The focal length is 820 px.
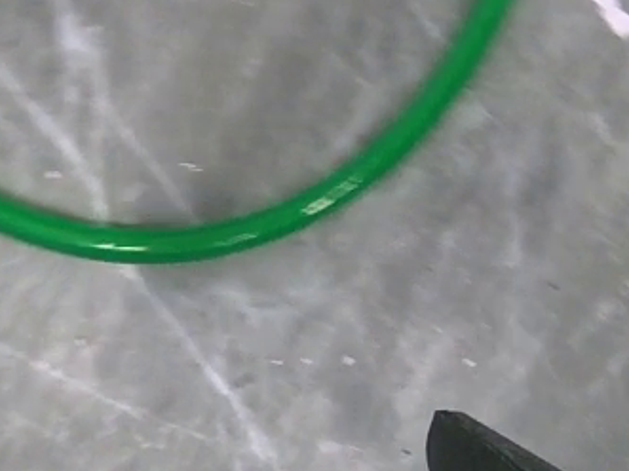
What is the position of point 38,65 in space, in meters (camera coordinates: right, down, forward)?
(-0.096, -0.059, 0.284)

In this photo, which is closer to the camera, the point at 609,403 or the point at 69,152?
the point at 69,152

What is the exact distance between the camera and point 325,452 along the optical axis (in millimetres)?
307

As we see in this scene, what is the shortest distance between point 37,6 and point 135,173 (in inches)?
2.57

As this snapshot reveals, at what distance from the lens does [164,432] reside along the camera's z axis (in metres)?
0.301

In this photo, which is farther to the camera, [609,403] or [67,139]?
[609,403]

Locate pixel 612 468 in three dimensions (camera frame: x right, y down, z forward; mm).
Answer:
(112, 88, 315)

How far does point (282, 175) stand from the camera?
0.964 feet

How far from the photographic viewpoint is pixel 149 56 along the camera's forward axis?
0.286 meters

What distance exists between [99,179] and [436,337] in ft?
0.441

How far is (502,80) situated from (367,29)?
0.049 metres

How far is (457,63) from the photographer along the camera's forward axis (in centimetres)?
28.9

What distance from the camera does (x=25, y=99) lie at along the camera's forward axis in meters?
0.285

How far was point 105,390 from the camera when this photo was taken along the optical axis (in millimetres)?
298

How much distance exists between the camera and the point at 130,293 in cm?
29.5

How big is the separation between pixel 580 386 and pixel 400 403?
67mm

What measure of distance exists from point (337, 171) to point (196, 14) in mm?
72

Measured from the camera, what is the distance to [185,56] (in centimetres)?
28.7

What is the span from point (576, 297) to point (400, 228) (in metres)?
0.069

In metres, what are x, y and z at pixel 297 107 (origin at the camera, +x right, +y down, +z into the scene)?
(-0.007, -0.044, 0.292)
